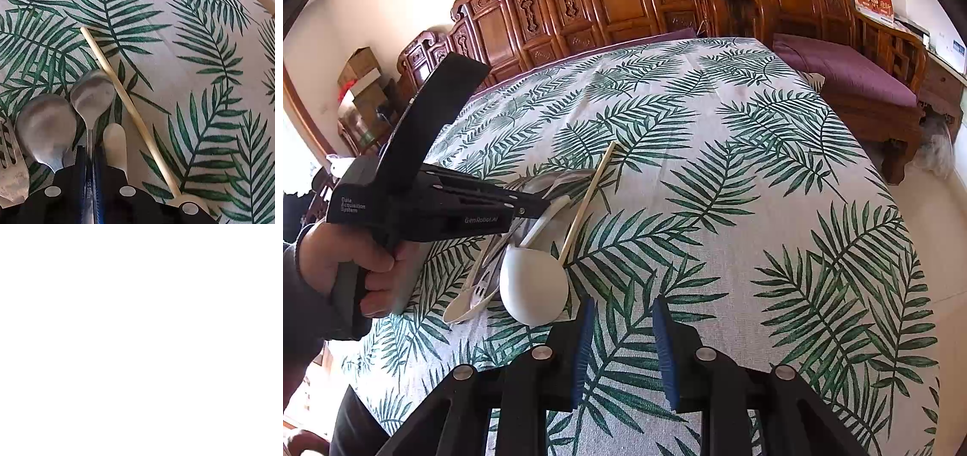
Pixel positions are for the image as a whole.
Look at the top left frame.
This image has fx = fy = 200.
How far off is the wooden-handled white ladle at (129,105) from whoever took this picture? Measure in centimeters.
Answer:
14.4
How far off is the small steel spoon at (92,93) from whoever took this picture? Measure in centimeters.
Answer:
13.1
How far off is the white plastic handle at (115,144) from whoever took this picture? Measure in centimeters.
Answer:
12.5
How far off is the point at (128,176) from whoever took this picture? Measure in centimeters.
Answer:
13.0
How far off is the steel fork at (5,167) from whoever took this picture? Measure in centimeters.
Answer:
9.8
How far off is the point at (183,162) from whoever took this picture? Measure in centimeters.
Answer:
14.2
